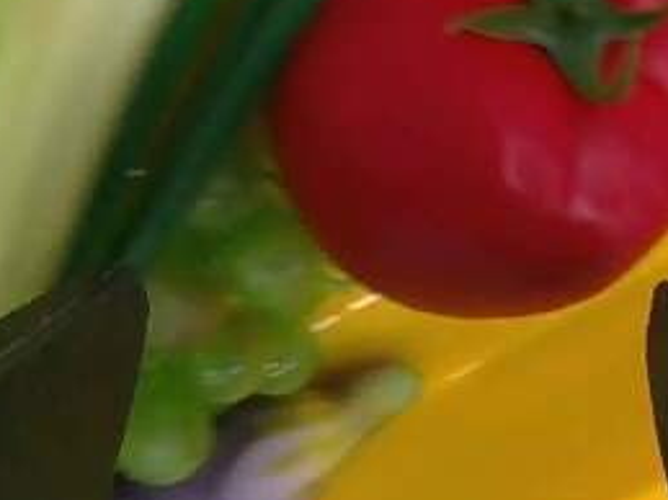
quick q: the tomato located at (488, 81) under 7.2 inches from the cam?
yes
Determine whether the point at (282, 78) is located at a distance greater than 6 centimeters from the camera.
yes
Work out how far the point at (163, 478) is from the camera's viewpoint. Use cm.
20.2 centimeters
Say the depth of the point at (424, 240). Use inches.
6.1 inches
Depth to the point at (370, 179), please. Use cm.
15.5 centimeters
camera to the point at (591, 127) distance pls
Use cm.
14.7 centimeters
